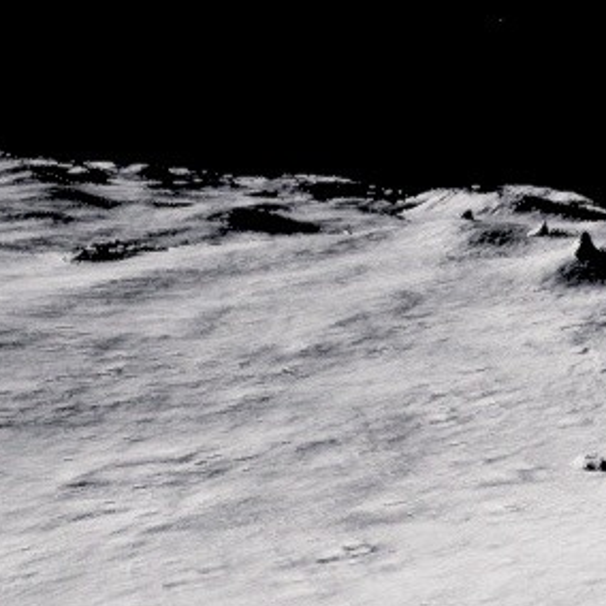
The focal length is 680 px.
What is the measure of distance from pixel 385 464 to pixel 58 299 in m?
50.4

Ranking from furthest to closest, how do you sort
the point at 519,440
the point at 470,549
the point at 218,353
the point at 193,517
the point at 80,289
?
1. the point at 80,289
2. the point at 218,353
3. the point at 519,440
4. the point at 193,517
5. the point at 470,549

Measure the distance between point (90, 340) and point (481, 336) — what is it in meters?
29.9

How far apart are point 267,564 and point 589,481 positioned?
13395mm

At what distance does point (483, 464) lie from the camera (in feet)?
91.5

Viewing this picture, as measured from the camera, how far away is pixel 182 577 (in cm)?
1768

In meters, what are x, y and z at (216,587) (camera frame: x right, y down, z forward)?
(-2.15, 7.23, 16.72)

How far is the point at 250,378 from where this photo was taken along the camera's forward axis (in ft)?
143

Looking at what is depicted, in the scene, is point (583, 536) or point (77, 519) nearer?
point (583, 536)

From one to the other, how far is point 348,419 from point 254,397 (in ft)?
21.1

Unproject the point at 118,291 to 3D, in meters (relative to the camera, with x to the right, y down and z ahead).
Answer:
(-20.50, -0.86, 77.72)

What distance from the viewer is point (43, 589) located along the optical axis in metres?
17.5

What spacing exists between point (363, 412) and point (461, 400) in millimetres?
5759

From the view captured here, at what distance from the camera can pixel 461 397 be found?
38222 mm

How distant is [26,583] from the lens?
1809cm

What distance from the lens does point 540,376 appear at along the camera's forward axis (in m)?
41.0

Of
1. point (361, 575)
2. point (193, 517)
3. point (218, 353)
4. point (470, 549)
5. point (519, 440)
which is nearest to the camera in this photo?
point (361, 575)

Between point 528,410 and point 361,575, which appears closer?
point 361,575

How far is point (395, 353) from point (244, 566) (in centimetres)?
3152

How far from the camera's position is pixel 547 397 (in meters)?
36.8

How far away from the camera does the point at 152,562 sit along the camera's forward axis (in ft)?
62.6

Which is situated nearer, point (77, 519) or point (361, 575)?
point (361, 575)

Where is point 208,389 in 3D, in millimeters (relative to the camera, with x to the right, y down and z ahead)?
(-5650, 5425, 41123)
